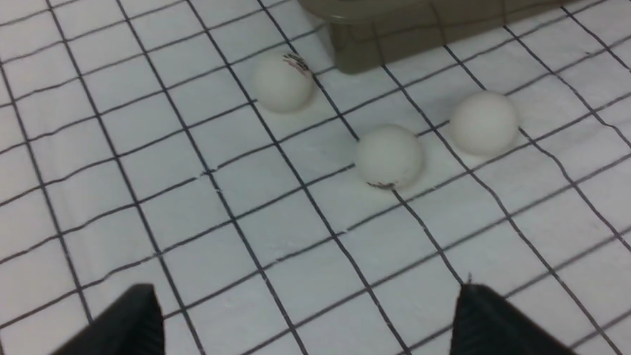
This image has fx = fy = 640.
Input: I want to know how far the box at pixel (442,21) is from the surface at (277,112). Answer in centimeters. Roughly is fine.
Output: 13 cm
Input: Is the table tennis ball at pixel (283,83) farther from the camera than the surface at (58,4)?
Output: no
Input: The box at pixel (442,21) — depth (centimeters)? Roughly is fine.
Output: 43 cm
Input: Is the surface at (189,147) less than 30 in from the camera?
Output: yes
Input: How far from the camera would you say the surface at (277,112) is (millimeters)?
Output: 433 mm
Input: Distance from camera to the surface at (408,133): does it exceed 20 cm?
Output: yes
